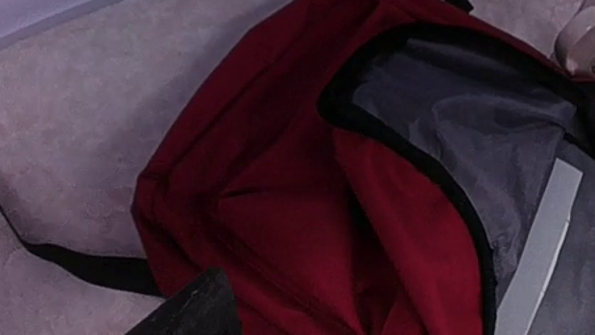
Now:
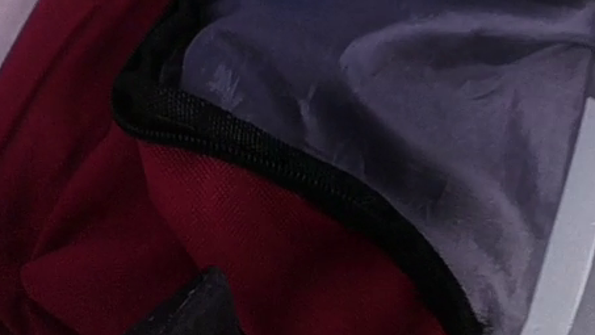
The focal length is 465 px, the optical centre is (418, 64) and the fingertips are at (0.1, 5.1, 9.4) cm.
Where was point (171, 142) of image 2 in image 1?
[353, 129]
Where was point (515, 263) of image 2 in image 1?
[511, 231]
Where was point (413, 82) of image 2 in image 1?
[463, 127]
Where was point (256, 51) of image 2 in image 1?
[389, 99]
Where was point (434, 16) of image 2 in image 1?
[475, 96]
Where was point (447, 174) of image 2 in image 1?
[478, 172]
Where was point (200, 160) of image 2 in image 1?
[367, 140]
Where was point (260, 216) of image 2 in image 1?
[392, 170]
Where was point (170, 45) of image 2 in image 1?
[341, 90]
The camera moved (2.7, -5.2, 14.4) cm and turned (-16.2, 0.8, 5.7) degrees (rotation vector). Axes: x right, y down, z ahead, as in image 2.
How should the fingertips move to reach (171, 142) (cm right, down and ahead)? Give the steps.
Same point in image 1: (353, 129)
Lens distortion: too large to triangulate
Depth by eye ~ 10.8 cm
Right of the camera ~ -6.4 cm
Down from the camera ~ 2.0 cm
Offset = (right, down, depth) - fingertips = (-6.4, 2.0, 10.8) - (0.1, 5.1, 9.4) = (-6.5, -3.1, 1.4) cm
If I closed now, would that point be between the fingertips? no
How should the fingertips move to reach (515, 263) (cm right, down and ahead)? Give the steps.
Same point in image 1: (511, 231)
Lens distortion: large, but it has little effect on this depth
With the camera's turn undone = (511, 231) rotated by (16.2, -0.8, -5.7) degrees = (508, 84)
Disparity in y = 84 - 263 = -179 px
Pixels from centre = 84 - 64 = 20 px
Depth = (focal length * move down - pixels from centre * move ahead) / disparity = (465 * (-5.2) - 20 * 14.4) / (-179) = (-2418 - 288) / (-179) = -2706 / (-179) = 15.1 cm
Right of the camera ~ 3.4 cm
Down from the camera ~ 7.0 cm
Offset = (right, down, depth) - fingertips = (3.4, 7.0, 15.1) - (0.1, 5.1, 9.4) = (3.3, 1.9, 5.7) cm
If I closed now, would that point be between the fingertips? no
